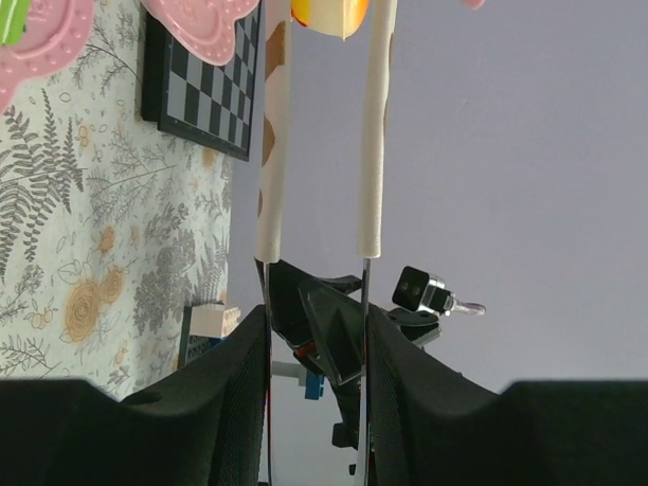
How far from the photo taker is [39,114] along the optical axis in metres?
0.262

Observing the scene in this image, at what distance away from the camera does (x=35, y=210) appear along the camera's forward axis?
26.5cm

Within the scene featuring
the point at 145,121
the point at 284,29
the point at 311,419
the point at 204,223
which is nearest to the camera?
the point at 284,29

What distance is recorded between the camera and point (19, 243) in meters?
0.255

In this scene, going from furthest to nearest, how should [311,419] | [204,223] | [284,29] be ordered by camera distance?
[311,419] > [204,223] > [284,29]

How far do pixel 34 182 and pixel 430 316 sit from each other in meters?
0.297

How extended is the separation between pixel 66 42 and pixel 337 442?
0.397 metres

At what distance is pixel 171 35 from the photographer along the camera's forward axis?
14.66 inches

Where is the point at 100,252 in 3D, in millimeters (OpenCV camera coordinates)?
(-167, 7, 339)

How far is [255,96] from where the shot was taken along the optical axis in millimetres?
679

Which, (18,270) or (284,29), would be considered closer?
(284,29)

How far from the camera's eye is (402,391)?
7.7 centimetres

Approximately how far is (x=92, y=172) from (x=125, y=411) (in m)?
0.317

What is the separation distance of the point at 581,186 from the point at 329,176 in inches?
15.09

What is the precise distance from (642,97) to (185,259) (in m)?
0.671

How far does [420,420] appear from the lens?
60mm

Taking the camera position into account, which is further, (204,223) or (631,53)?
(631,53)

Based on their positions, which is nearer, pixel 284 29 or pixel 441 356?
pixel 284 29

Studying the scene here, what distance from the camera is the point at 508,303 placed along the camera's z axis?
28.78 inches

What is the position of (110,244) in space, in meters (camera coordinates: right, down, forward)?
(-0.165, 0.001, 0.351)

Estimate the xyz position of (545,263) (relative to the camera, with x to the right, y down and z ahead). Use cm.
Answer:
(35.0, 3.2, 71.3)

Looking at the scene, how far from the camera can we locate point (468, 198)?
704 mm

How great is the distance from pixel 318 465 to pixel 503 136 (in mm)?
659
